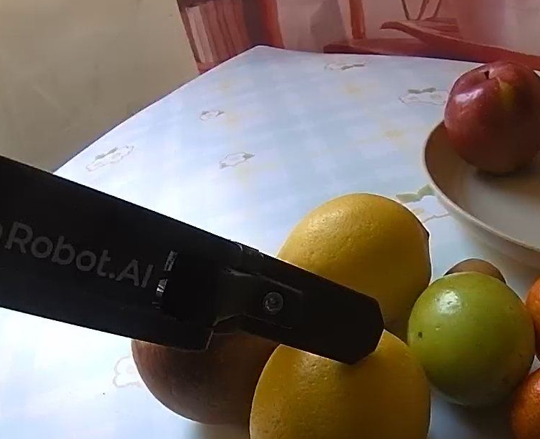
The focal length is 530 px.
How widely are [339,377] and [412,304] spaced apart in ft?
0.300

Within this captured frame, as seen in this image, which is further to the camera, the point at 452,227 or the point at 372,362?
the point at 452,227

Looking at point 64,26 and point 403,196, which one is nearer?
point 403,196

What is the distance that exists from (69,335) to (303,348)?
20.3 centimetres

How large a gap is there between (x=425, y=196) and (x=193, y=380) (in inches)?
7.22

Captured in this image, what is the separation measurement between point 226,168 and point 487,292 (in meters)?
0.255

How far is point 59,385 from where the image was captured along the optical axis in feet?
0.819

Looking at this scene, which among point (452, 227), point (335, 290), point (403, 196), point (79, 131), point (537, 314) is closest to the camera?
point (335, 290)

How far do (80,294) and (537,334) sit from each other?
15.9cm

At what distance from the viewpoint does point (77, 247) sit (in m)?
0.069

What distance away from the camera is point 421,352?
0.167m

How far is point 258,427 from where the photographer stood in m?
0.127

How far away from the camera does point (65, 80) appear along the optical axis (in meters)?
1.019

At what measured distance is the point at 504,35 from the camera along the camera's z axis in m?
0.548

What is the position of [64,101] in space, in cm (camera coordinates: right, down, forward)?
(-42.6, -26.0, 103.7)

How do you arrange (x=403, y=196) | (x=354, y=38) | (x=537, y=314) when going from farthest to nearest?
(x=354, y=38) > (x=403, y=196) > (x=537, y=314)

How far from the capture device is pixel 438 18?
601mm

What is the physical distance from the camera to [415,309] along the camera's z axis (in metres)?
0.178

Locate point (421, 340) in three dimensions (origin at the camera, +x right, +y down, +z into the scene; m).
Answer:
(0.050, 0.039, 0.168)

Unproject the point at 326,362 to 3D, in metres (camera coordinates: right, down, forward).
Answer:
(0.013, 0.034, 0.123)

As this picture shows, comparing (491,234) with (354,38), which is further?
(354,38)

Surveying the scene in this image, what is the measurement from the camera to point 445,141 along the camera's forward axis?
0.304 meters

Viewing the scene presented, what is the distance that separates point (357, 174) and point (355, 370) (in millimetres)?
230
